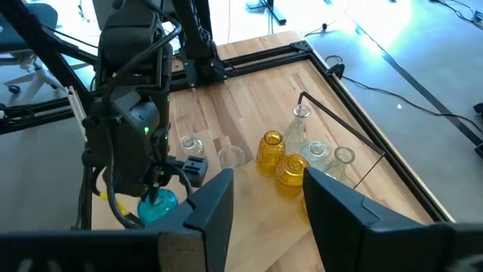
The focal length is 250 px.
fingertips to the amber vase near (270, 146): 37.9 centimetres
the blue vase near (152, 211) left/right of gripper: Left
wrist image vertical delta from the gripper axis to the blue vase near (152, 211): Down: 21.1 centimetres
